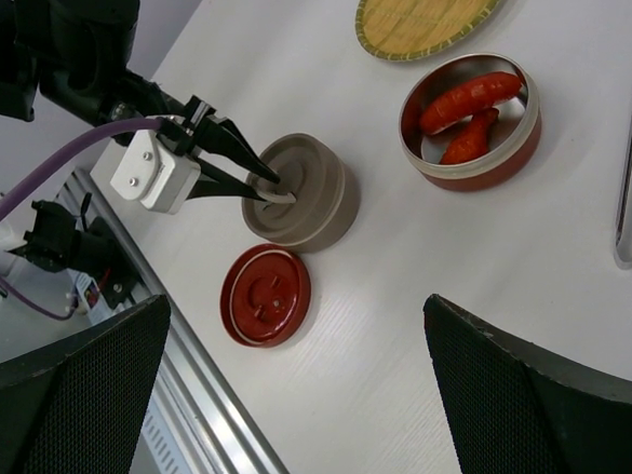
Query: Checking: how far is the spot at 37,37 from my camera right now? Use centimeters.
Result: about 27.9 cm
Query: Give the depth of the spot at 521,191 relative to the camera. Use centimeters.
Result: about 36.7 cm
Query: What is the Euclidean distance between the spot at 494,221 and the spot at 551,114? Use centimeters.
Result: about 10.6 cm
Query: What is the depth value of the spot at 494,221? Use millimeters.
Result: about 371 mm
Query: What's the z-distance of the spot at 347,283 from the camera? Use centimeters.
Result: about 43.0 cm
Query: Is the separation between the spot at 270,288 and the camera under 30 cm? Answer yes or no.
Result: no
